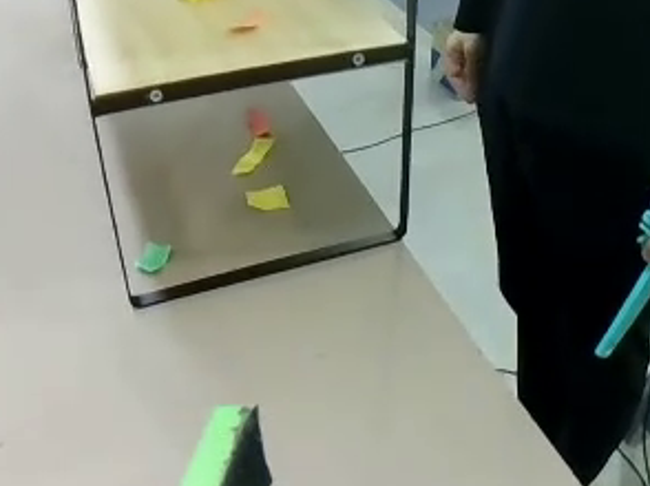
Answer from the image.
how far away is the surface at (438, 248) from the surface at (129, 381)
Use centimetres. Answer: 144.5
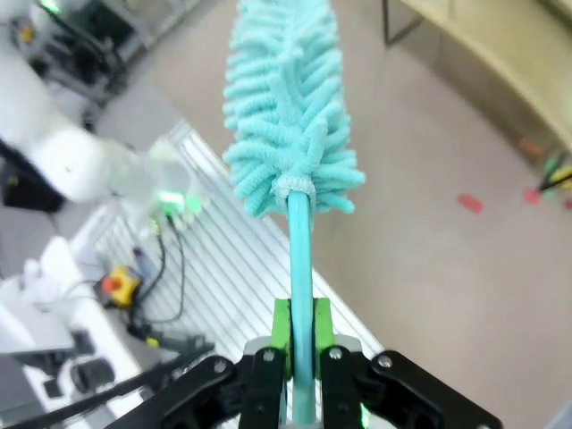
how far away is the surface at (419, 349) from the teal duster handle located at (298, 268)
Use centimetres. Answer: 45.6
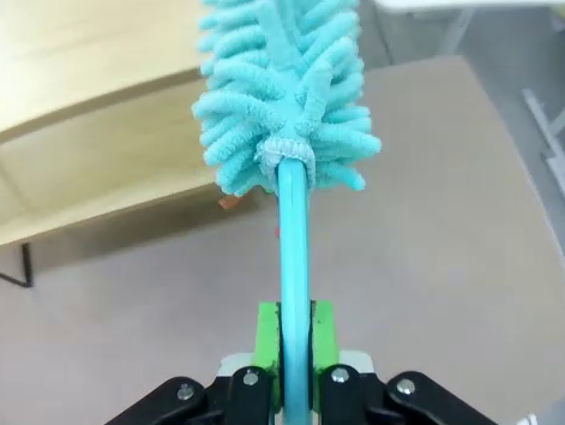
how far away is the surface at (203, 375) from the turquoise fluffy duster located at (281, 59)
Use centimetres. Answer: 47.6
